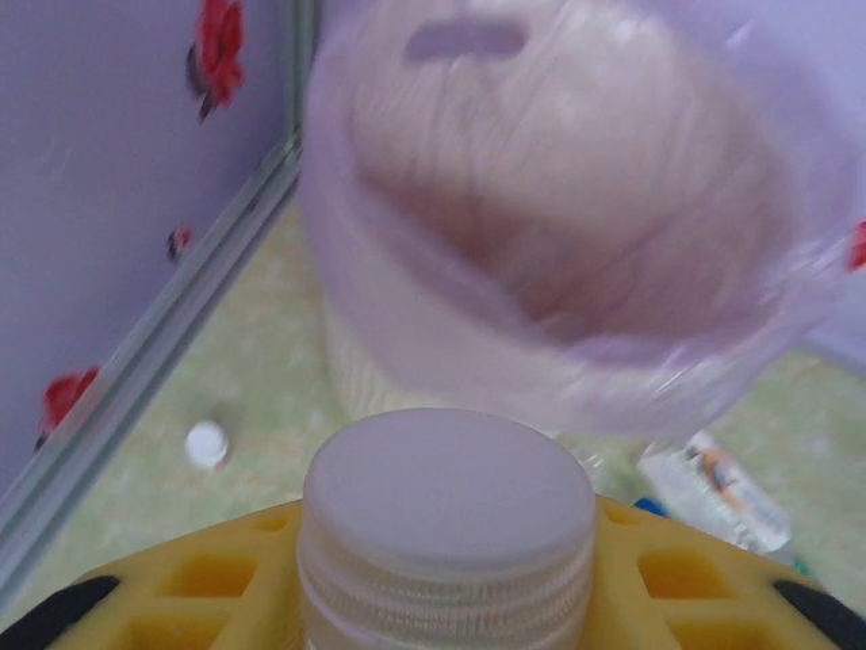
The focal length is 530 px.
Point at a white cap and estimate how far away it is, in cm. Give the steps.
Location: (449, 527)
Endpoints: (302, 529), (594, 529)
Apparent size = 594 - 302 = 292 px
Physical size: about 3.7 cm
Depth = focal length * physical size / apparent size = 530 * 3.7 / 292 = 6.7 cm
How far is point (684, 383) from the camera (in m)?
0.210
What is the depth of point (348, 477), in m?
0.072
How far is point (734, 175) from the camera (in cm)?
31.7
